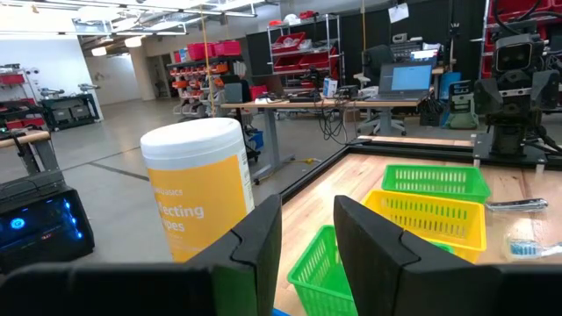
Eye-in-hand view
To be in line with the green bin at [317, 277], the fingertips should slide 3.0 centimetres to the right.
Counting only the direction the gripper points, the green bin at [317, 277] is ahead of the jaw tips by 17.9 centimetres.
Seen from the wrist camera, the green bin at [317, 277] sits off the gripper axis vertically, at 19.6 centimetres down.
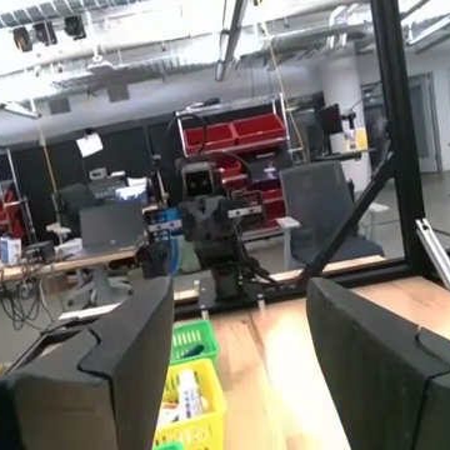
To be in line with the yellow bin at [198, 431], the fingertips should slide 1.8 centimetres to the left.
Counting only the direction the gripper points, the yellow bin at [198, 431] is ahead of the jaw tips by 18.3 centimetres.
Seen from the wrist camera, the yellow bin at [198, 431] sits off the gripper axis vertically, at 24.2 centimetres down.
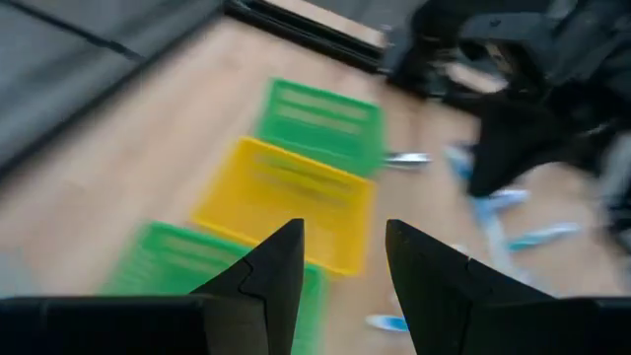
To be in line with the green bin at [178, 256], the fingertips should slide 13.1 centimetres to the left.
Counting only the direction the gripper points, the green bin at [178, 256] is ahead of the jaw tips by 13.8 centimetres.
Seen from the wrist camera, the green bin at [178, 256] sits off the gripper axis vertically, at 10.0 centimetres down.
